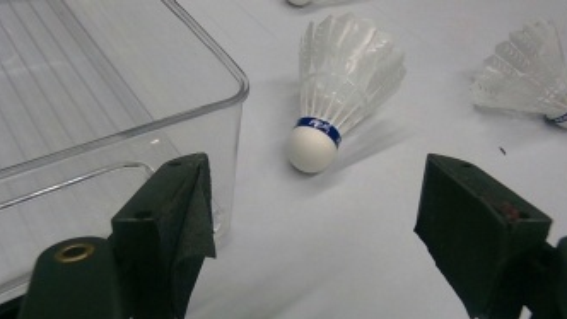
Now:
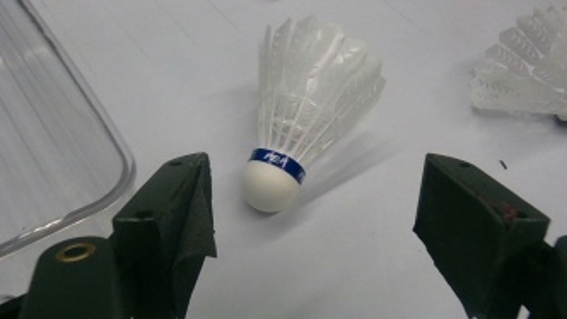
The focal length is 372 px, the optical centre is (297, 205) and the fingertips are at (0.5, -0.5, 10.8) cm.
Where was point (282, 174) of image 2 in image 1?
[325, 138]
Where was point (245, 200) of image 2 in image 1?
[289, 162]
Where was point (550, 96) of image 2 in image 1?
[539, 96]
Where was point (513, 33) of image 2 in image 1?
[506, 46]
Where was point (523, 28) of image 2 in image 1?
[515, 41]
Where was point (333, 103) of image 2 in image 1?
[366, 83]
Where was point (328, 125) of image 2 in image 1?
[361, 102]
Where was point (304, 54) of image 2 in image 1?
[343, 42]
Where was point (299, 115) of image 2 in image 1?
[338, 91]
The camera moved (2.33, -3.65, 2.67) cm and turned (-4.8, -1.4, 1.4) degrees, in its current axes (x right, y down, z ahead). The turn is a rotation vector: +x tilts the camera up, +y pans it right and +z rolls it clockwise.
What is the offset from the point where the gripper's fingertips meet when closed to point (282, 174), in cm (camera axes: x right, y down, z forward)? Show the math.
Match in image 1: (325, 138)
Lens distortion: small
Corrected for the turn = (325, 138) rotated by (4.8, 1.4, -1.4) degrees = (333, 104)
Disparity in y = 104 − 174 = -70 px
Pixels from centre = 104 − 205 = -101 px
Depth = (focal length × move down − pixels from centre × move ahead) / disparity = (372 × (-3.65) − (-101) × 2.67) / (-70) = (-1357.8 − (-269.67)) / (-70) = -1088.13 / (-70) = 15.5 cm
Right of the camera = (x − centre x) × depth / focal length = (282 − 297) × 15.5 / 372 = -0.6 cm
Down from the camera = (y − centre y) × depth / focal length = (174 − 205) × 15.5 / 372 = -1.3 cm
Offset = (right, down, depth) − fingertips = (-0.6, -1.3, 15.5) − (0.5, -0.5, 10.8) = (-1.1, -0.8, 4.7) cm
Between the fingers? no
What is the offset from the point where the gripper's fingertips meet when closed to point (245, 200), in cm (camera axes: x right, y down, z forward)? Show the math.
Match in image 1: (289, 162)
Lens distortion: small
Corrected for the turn = (289, 162) rotated by (4.8, 1.4, -1.4) degrees = (297, 130)
Disparity in y = 130 − 200 = -70 px
Pixels from centre = 130 − 205 = -75 px
Depth = (focal length × move down − pixels from centre × move ahead) / disparity = (372 × (-3.65) − (-75) × 2.67) / (-70) = (-1357.8 − (-200.25)) / (-70) = -1157.55 / (-70) = 16.5 cm
Right of the camera = (x − centre x) × depth / focal length = (245 − 297) × 16.5 / 372 = -2.3 cm
Down from the camera = (y − centre y) × depth / focal length = (200 − 205) × 16.5 / 372 = -0.2 cm
Offset = (right, down, depth) − fingertips = (-2.3, -0.2, 16.5) − (0.5, -0.5, 10.8) = (-2.8, 0.3, 5.7) cm
Between the fingers? no
